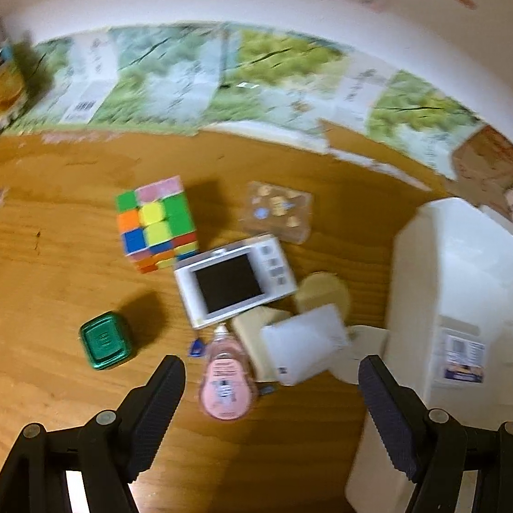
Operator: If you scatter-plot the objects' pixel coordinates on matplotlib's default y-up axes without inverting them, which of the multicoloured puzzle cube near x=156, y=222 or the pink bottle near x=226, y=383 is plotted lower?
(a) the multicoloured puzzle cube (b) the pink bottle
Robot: a
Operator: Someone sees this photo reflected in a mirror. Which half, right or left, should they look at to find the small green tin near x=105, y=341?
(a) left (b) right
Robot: b
